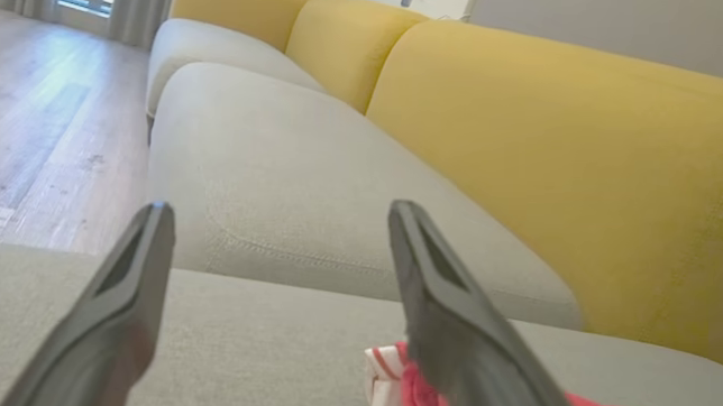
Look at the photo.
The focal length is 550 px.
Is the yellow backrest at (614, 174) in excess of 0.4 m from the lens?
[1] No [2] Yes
2

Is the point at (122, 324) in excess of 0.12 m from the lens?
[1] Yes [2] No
2

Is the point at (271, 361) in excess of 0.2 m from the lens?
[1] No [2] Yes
2

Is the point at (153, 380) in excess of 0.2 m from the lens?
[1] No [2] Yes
2

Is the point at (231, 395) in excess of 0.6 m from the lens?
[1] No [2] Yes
1

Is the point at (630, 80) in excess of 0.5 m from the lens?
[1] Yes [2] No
1

